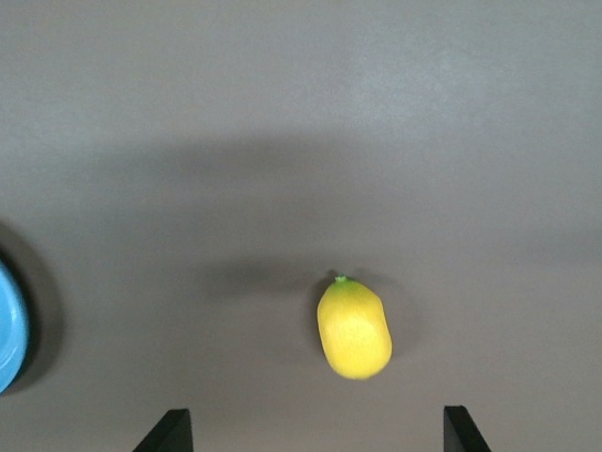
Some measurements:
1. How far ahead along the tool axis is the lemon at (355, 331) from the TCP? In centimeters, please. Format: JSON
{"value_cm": 18}
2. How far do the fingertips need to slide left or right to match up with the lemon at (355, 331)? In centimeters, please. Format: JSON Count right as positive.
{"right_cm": 2}
